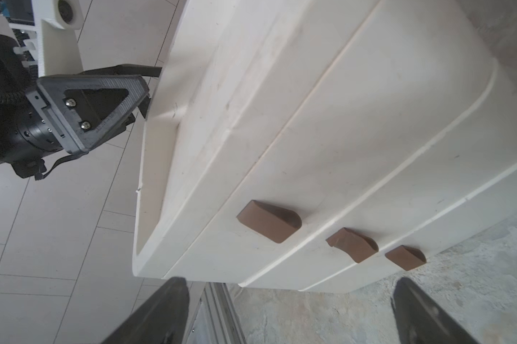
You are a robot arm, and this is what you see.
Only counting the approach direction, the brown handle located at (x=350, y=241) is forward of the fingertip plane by 3in.
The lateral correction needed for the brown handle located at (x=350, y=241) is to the right.
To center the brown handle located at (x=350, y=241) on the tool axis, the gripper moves 2in right and 2in down.
